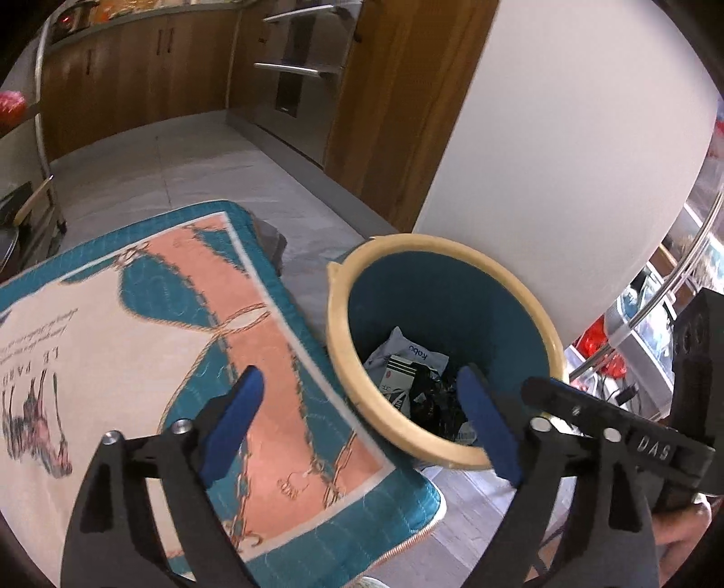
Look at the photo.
The depth of the surface at [275, 156] is 959 mm.
The camera is separated from the pale packet at [407, 353] by 403 mm.
In camera coordinates, the surface at [268, 367] has a depth of 198 mm.
Seen from the camera, the surface at [231, 218] lies at a depth of 305 mm.
As far as I can tell, the surface at [516, 234] is 317 mm from the camera.
